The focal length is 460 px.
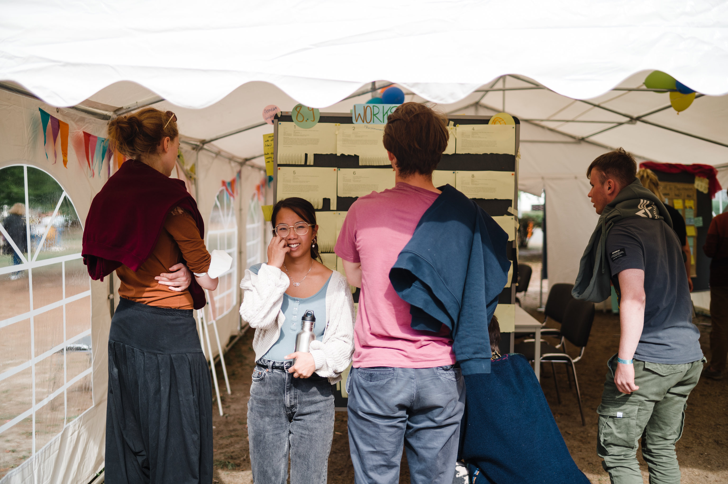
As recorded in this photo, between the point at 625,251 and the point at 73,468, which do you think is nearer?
the point at 625,251

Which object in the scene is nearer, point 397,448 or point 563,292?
point 397,448

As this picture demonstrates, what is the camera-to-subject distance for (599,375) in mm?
4762

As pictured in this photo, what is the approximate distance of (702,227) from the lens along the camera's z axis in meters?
6.70

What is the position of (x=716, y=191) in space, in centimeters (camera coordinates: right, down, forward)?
(506, -73, 655)

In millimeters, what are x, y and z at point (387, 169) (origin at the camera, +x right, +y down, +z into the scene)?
(121, -379, 2371)

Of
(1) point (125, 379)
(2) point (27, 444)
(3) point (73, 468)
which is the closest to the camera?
(1) point (125, 379)

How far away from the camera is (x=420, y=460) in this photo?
130cm

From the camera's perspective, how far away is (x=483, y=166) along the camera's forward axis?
2.38 meters

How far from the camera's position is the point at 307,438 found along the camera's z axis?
4.98 ft

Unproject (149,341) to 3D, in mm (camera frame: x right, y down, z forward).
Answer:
(-718, 334, 1531)

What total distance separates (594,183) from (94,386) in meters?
2.71

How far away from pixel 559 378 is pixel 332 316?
3880 mm

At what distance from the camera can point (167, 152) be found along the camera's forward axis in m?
1.58

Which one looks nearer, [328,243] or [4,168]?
[4,168]

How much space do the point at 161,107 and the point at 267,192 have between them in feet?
15.3

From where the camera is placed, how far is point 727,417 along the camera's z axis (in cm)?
372

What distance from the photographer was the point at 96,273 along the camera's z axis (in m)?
1.50

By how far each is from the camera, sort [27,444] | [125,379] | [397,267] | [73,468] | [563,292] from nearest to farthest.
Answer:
[397,267] → [125,379] → [27,444] → [73,468] → [563,292]

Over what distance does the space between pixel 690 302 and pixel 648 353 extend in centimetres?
32

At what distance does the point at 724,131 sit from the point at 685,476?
4.17 meters

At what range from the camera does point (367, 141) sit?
2352mm

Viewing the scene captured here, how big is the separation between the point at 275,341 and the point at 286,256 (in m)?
0.32
